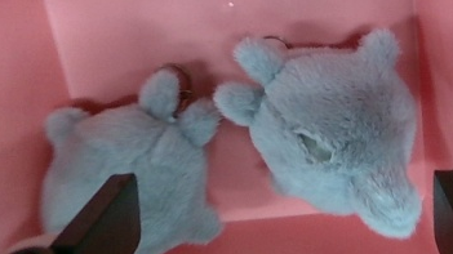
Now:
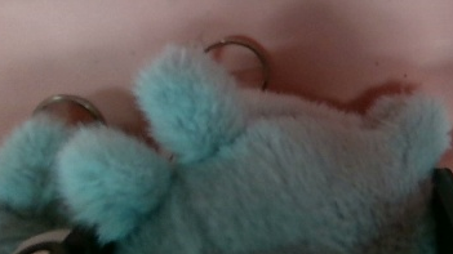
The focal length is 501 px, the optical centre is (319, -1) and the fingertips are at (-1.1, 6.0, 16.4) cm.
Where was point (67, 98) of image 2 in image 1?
[173, 65]
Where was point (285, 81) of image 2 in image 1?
[300, 43]
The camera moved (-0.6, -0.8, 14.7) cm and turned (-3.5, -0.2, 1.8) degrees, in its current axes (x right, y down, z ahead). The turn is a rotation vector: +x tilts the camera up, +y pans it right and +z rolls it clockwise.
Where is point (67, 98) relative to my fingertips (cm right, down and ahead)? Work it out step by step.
Same point in image 1: (173, 65)
Lens distortion: small
Corrected for the turn = (173, 65) rotated by (3.5, 0.2, -1.8) degrees = (177, 39)
Shift in x = 177 - 67 = 110 px
Pixels from centre = 177 - 319 = -142 px
Depth = (focal length × move right - pixels from centre × move ahead) / shift = (501 × (-0.6) - (-142) × 14.7) / 110 = (-300.6 - (-2087.4)) / 110 = 1786.8 / 110 = 16.2 cm
Right of the camera = (x - centre x) × depth / focal length = (67 - 319) × 16.2 / 501 = -8.1 cm
Down from the camera = (y - centre y) × depth / focal length = (98 - (-1)) × 16.2 / 501 = 3.2 cm
From the fingertips = (right, down, depth) - fingertips = (-8.1, 3.2, 16.2) - (-1.1, 6.0, 16.4) = (-7.0, -2.8, -0.2) cm
Between the fingers? no
